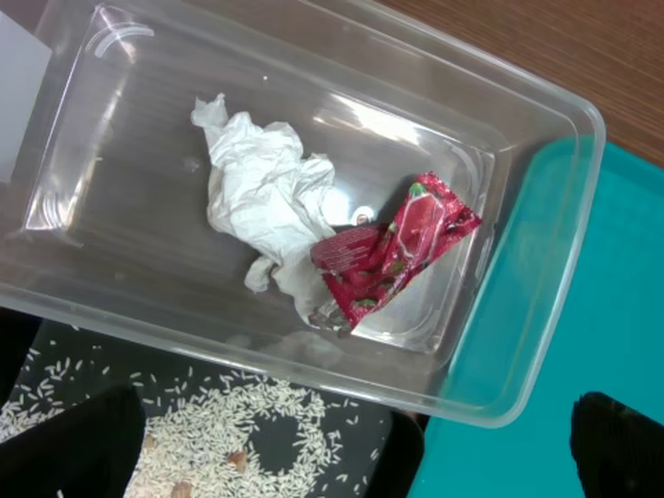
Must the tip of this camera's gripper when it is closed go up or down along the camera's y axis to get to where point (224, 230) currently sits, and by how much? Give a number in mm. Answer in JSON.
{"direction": "up", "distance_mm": 45}

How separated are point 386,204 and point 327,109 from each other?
7.7 centimetres

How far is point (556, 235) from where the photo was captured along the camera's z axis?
24.3 cm

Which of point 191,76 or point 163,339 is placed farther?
point 191,76

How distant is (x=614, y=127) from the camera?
0.353m

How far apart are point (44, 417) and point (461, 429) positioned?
289 mm

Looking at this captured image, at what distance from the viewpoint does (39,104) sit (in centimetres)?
27.4

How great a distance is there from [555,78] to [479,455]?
0.998 feet

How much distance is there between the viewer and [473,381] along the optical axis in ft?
0.957

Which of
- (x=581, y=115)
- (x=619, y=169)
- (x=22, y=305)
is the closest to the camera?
(x=22, y=305)

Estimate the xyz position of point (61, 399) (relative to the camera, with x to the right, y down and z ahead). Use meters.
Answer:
(-0.174, 0.097, 0.299)

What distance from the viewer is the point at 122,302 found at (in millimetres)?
295

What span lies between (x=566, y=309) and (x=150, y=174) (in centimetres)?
32.6

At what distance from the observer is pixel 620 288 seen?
0.356 metres

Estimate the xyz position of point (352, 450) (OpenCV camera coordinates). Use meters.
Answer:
(0.015, 0.148, 0.328)

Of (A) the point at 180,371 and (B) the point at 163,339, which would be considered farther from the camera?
(A) the point at 180,371

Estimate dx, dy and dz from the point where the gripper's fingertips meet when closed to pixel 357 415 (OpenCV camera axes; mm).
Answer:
(14, 88, 233)

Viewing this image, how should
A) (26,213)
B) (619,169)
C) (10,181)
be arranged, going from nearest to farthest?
(10,181)
(26,213)
(619,169)

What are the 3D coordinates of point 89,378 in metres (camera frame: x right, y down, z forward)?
(-0.158, 0.084, 0.301)

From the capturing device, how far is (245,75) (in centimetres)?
30.5

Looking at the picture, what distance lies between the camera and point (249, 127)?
0.263 meters

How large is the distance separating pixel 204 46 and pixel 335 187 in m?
0.126

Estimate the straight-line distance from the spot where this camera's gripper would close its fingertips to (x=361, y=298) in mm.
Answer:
160

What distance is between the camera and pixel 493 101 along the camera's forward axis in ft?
0.872

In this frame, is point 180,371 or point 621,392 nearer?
point 180,371

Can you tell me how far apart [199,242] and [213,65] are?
118 mm

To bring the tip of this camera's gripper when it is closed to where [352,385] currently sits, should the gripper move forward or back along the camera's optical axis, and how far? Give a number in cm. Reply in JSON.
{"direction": "forward", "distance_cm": 13.1}
